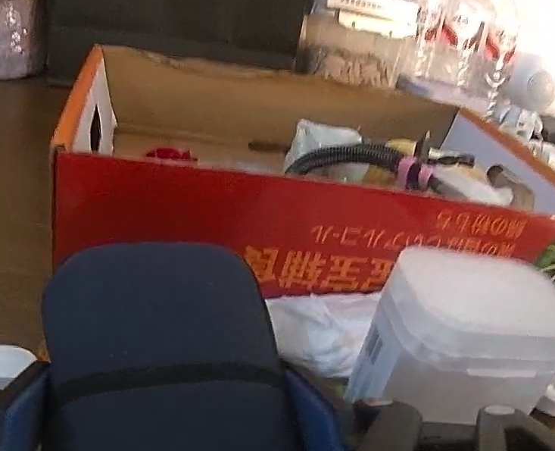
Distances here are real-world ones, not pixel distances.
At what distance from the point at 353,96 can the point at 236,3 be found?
17.3cm

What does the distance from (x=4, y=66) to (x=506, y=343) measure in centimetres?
56.3

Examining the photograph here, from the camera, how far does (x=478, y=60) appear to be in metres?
0.708

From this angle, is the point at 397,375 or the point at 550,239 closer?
the point at 397,375

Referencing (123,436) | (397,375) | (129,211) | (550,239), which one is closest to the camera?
(123,436)

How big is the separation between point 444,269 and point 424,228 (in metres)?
0.104

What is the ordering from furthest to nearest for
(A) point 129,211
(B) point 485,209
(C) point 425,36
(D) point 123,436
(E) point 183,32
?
(C) point 425,36
(E) point 183,32
(B) point 485,209
(A) point 129,211
(D) point 123,436

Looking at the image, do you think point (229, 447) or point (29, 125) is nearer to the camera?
point (229, 447)

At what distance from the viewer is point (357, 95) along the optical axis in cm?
48.2

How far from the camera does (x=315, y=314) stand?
24.0cm

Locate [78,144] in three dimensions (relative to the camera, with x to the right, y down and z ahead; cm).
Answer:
(-9.6, -4.0, 26.2)

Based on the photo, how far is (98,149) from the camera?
34.8cm

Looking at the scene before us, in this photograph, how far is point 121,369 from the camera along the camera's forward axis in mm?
126

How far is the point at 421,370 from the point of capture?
0.500 ft

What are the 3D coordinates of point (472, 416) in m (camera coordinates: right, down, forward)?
(0.064, 0.059, 0.165)

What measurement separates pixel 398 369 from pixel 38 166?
31.1 cm

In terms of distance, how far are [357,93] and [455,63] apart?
0.293m

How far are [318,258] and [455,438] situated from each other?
181 mm

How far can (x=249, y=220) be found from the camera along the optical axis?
0.839 feet

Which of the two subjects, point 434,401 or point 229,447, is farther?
point 434,401

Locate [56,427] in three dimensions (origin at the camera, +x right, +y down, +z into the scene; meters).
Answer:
(-0.049, 0.046, 0.116)

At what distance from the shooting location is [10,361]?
18.9 cm

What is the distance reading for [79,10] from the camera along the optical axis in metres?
0.528
